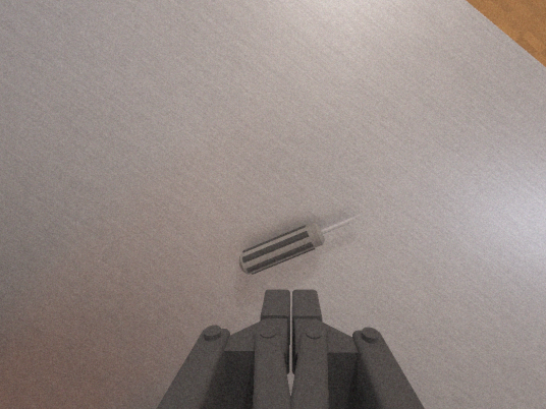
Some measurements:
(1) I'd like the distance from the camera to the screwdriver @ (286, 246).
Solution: 195 millimeters or so.
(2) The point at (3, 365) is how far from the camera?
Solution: About 260 millimeters from the camera.
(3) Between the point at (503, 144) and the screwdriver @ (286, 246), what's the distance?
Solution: It comes to 185 millimeters.
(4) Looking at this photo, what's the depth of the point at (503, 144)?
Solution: That's 185 millimeters.
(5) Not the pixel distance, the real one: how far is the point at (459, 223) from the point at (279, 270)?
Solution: Close to 152 millimeters.
